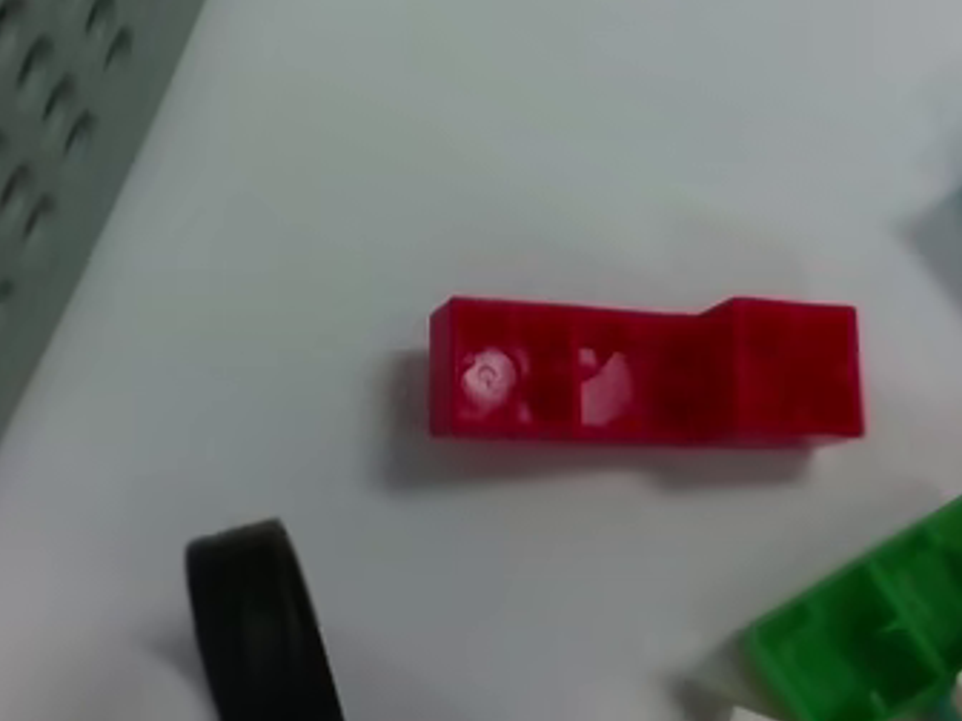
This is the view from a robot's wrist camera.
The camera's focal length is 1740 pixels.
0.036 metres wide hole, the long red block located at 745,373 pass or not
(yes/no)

yes

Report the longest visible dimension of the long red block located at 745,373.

That's around 0.049 metres.

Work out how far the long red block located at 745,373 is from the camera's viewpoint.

Depth: 0.204 metres.

